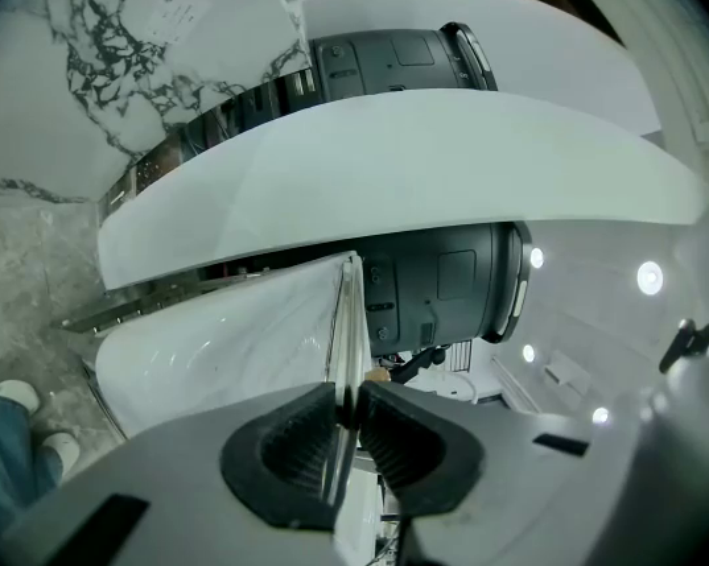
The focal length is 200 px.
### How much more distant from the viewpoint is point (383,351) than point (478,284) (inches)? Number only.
5.6

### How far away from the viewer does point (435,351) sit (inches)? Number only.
60.7

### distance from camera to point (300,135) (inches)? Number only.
10.1

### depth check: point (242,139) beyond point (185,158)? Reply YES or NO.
NO

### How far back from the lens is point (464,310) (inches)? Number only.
24.9

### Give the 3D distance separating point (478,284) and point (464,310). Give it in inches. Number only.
4.1

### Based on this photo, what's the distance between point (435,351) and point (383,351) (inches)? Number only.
40.6

